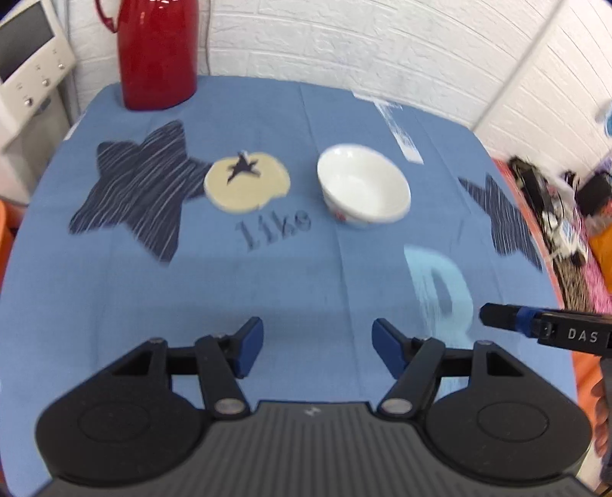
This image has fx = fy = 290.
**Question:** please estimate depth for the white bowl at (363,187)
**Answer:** approximately 35.2 centimeters

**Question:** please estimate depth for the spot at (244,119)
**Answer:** approximately 38.7 centimeters

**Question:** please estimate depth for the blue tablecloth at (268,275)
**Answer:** approximately 27.9 centimeters

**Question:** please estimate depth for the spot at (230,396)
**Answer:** approximately 6.3 centimeters

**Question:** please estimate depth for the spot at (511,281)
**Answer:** approximately 37.7 centimeters

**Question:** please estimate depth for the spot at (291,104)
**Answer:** approximately 43.4 centimeters

